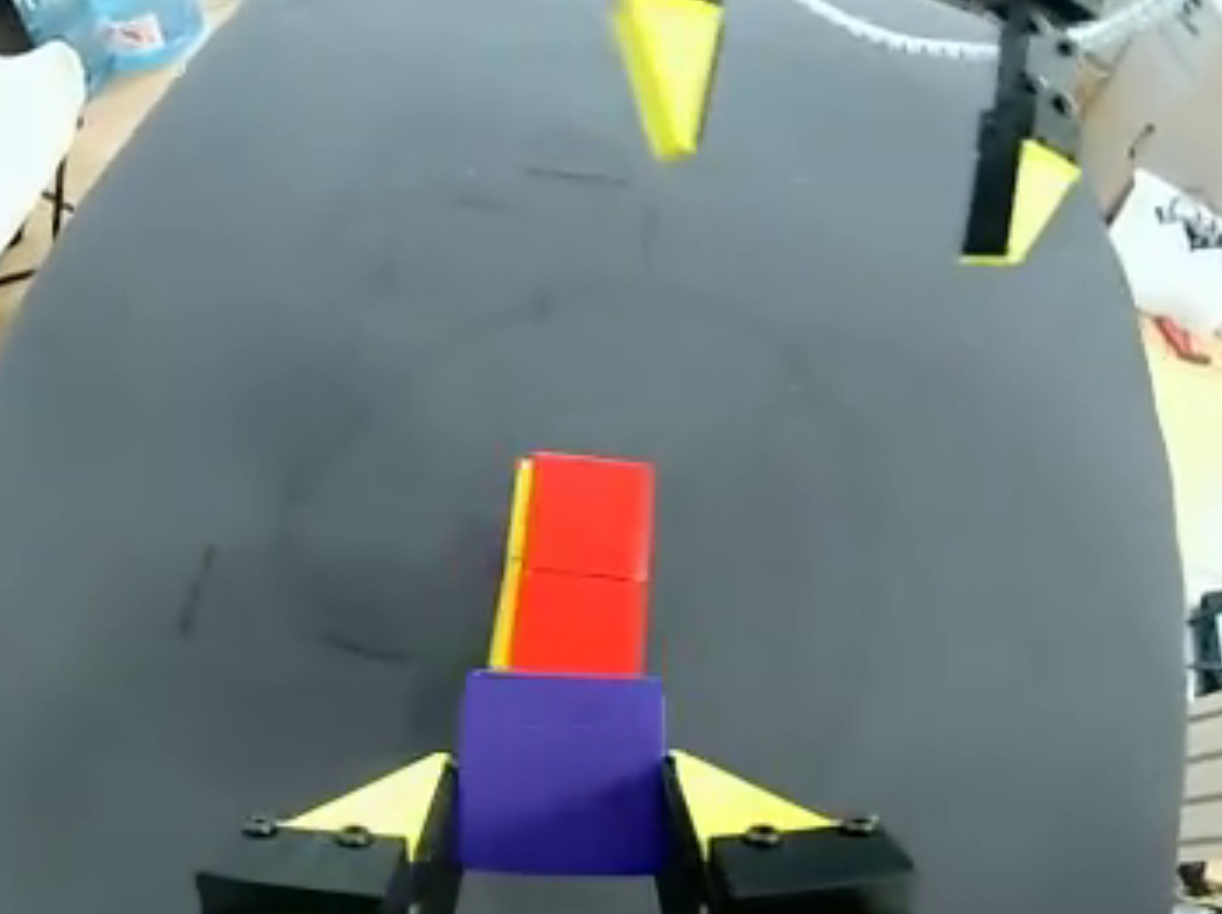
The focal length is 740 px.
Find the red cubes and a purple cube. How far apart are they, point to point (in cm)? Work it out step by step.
Red cubes: pixel (582, 569), depth: about 17.7 cm
Purple cube: pixel (561, 761), depth: about 10.5 cm
Gap across the image: about 2.2 cm
Depth gap = 17.7 - 10.5 = 7.2 cm
Total distance = sqrt(gap across the image^2 + depth gap^2) = sqrt(2.2^2 + 7.2^2) = 7.5 cm
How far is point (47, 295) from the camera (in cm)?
34.0
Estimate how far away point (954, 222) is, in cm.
39.4
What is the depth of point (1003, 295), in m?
0.37
